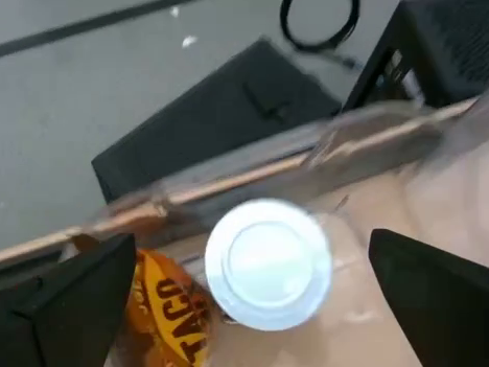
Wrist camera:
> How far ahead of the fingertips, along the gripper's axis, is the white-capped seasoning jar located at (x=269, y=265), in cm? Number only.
0.7
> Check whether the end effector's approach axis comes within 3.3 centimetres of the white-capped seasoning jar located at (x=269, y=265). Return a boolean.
True
